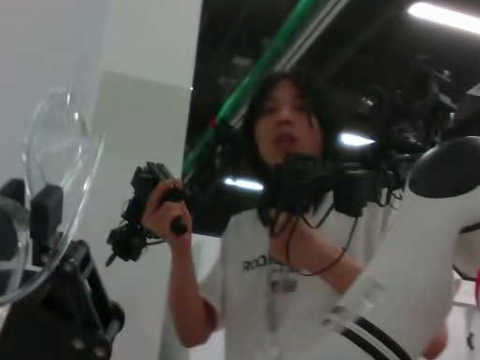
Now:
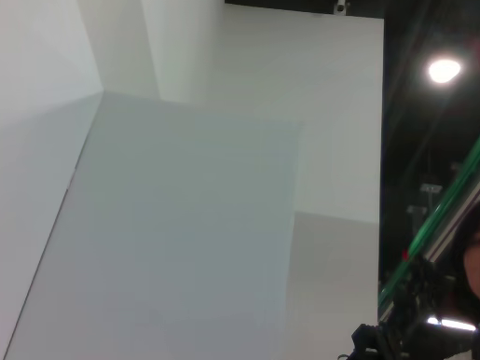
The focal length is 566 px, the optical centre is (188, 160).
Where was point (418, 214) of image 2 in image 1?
[228, 85]
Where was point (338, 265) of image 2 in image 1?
[149, 127]
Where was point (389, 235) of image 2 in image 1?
[200, 103]
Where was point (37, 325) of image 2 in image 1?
out of view
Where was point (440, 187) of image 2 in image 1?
[250, 60]
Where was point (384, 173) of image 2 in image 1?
[202, 42]
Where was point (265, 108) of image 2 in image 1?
out of view
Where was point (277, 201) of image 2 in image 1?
[82, 51]
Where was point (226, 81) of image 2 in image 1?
out of view
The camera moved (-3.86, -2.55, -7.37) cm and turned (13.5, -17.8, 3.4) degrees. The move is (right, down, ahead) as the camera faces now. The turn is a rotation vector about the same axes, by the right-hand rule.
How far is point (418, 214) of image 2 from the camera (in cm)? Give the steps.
Match in image 1: (228, 85)
Lens distortion: small
Corrected for the turn = (228, 85) rotated by (-13.5, 17.8, -3.4) degrees = (414, 212)
Disparity in x = 414 - 418 = -4 px, too small to triangulate
Depth by eye ≈ 481.9 cm
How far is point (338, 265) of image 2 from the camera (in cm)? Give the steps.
Match in image 1: (149, 127)
Lens distortion: small
Corrected for the turn = (149, 127) rotated by (-13.5, 17.8, -3.4) degrees = (331, 260)
Disparity in x = 331 - 338 = -7 px, too small to triangulate
Depth by eye ≈ 195.3 cm
